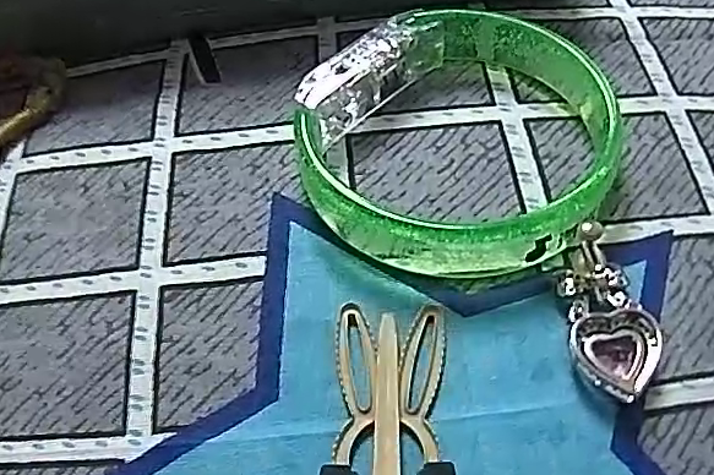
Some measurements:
Is the left half of the image free of the silver heart pendant? yes
The silver heart pendant sits toward which compass direction, west or east, if this photo was taken with the camera level and looking south? west
